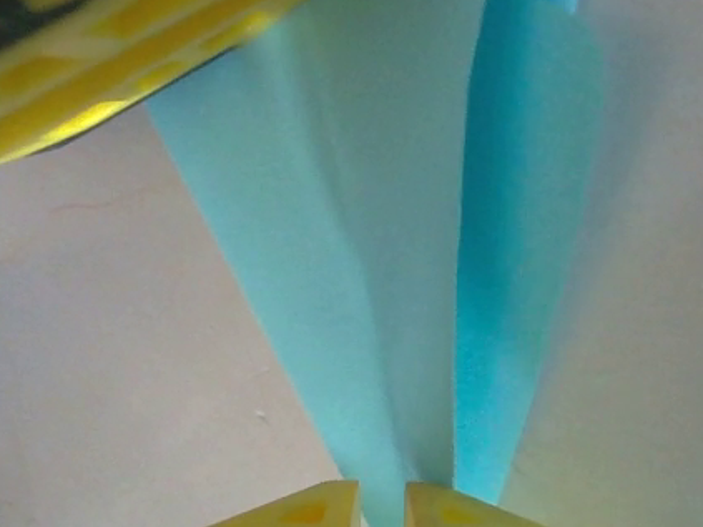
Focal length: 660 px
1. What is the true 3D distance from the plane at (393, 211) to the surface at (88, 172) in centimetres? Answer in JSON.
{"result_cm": 8.0}
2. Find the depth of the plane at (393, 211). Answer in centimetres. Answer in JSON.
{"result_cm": 9.1}
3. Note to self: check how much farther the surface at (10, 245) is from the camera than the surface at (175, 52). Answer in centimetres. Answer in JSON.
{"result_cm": 10.2}
